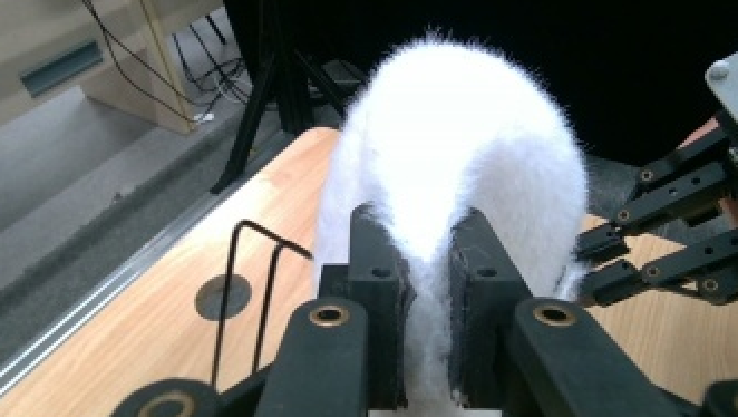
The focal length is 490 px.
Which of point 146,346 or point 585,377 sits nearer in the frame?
point 585,377

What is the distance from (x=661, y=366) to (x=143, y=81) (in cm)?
154.0

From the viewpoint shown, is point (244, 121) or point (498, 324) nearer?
point (498, 324)

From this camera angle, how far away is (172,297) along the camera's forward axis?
425 mm

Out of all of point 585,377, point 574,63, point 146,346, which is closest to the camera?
point 585,377

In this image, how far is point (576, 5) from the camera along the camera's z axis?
115.0 centimetres

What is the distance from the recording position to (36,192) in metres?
1.452

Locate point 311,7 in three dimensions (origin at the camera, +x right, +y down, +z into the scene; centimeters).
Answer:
(-18.7, -64.5, 155.4)

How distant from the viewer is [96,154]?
1.568 meters

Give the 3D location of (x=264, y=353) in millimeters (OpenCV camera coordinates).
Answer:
(-83, 115, 383)

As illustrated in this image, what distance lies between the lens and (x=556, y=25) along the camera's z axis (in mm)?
1205

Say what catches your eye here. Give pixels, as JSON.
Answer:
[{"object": "hat", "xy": [455, 168]}]

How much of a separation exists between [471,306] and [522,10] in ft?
4.297

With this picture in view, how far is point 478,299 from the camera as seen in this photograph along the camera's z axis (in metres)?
0.078

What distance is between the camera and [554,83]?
1.309 meters

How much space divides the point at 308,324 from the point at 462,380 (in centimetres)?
3.2

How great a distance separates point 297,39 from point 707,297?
1.330 meters

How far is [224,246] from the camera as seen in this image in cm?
46.5
